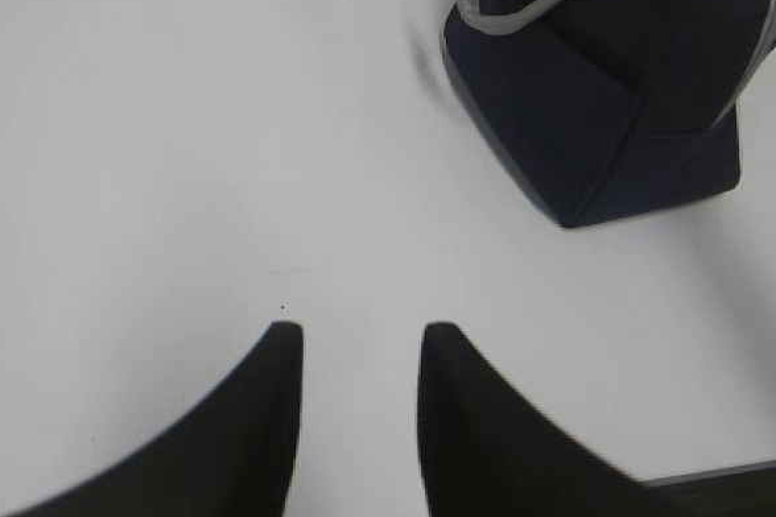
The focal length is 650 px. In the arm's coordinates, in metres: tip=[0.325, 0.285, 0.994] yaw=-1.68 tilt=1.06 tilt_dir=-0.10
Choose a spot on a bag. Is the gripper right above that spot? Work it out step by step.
Bag: at (607, 38)
Where the gripper would land: below the image
Error right in the image: about 0.137 m
Error up in the image: about 0.262 m
Image right, in the arm's axes = (cos(yaw), sin(yaw)) = (cos(-1.68), sin(-1.68)) = (-0.109, -0.994)
Image up, in the arm's axes = (-sin(yaw), cos(yaw)) = (0.994, -0.109)
Move = error right * image right + error up * image up = 0.137 * (-0.109, -0.994) + 0.262 * (0.994, -0.109) = (0.245, -0.165) m
Goal = tip + move = (0.325, 0.285) + (0.245, -0.165) = (0.570, 0.120) m
Distance to move = sqrt(0.245^2 + (-0.165)^2) = 0.295 m
Lined up (within 0.02 m)? 0.295 >= 0.02, so no
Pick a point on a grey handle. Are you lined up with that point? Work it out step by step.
Grey handle: at (492, 25)
Where the gripper would land: below the image
Error right in the image: about 0.085 m
Error up in the image: about 0.323 m
Image right, in the arm's axes = (cos(yaw), sin(yaw)) = (cos(-1.68), sin(-1.68)) = (-0.109, -0.994)
Image up, in the arm's axes = (-sin(yaw), cos(yaw)) = (0.994, -0.109)
Move = error right * image right + error up * image up = 0.085 * (-0.109, -0.994) + 0.323 * (0.994, -0.109) = (0.312, -0.120) m
Goal = tip + move = (0.325, 0.285) + (0.312, -0.120) = (0.637, 0.165) m
Distance to move = sqrt(0.312^2 + (-0.120)^2) = 0.334 m
Lined up (within 0.02 m)? 0.334 >= 0.02, so no
